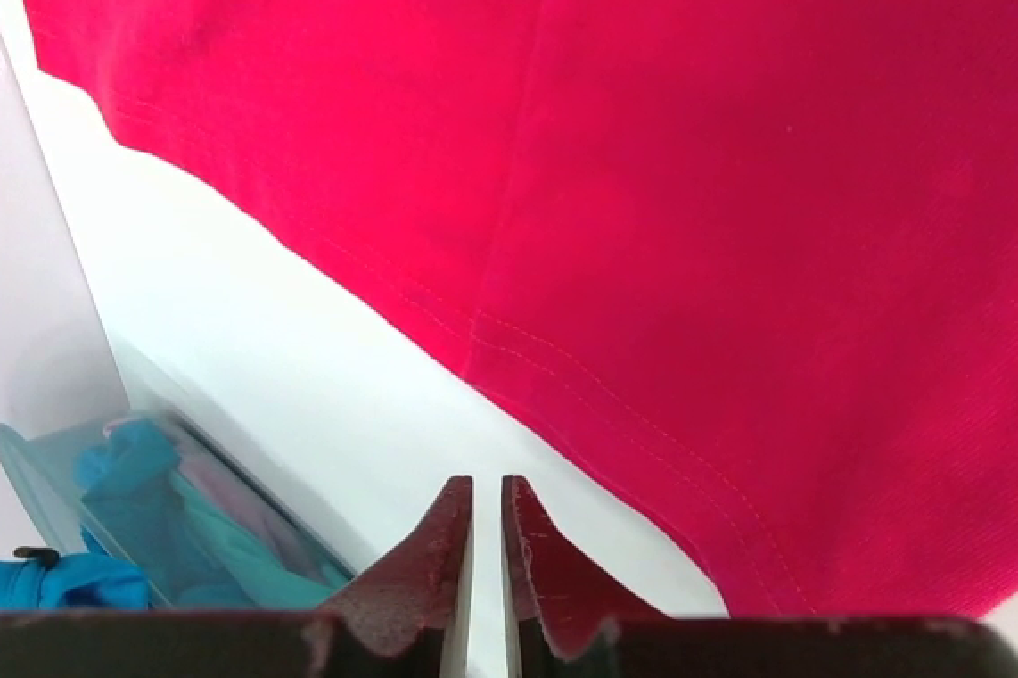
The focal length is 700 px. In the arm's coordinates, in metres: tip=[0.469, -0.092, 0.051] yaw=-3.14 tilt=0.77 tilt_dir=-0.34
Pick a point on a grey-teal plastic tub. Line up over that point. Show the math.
Grey-teal plastic tub: at (25, 466)
Where the gripper would land: (569, 426)
Error right in the image ≈ -0.319 m
Error up in the image ≈ -0.154 m
Image right, in the arm's axes = (cos(yaw), sin(yaw)) = (cos(-3.14), sin(-3.14)) = (-1.000, -0.002)
Image up, in the arm's axes = (-sin(yaw), cos(yaw)) = (0.002, -1.000)
Move = error right * image right + error up * image up = -0.319 * (-1.000, -0.002) + (-0.154) * (0.002, -1.000) = (0.319, 0.155) m
Goal = tip + move = (0.469, -0.092) + (0.319, 0.155) = (0.788, 0.063) m
Distance to move = sqrt(0.319^2 + 0.155^2) = 0.355 m
Lined up before moving (within 0.02 m)? 0.355 >= 0.02, so no
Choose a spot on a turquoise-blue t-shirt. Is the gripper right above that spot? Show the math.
Turquoise-blue t-shirt: at (131, 491)
Where the gripper would land: (569, 426)
Error right in the image ≈ -0.221 m
Error up in the image ≈ -0.129 m
Image right, in the arm's axes = (cos(yaw), sin(yaw)) = (cos(-3.14), sin(-3.14)) = (-1.000, -0.002)
Image up, in the arm's axes = (-sin(yaw), cos(yaw)) = (0.002, -1.000)
Move = error right * image right + error up * image up = -0.221 * (-1.000, -0.002) + (-0.129) * (0.002, -1.000) = (0.221, 0.129) m
Goal = tip + move = (0.469, -0.092) + (0.221, 0.129) = (0.690, 0.037) m
Distance to move = sqrt(0.221^2 + 0.129^2) = 0.256 m
Lined up (within 0.02 m)? 0.256 >= 0.02, so no
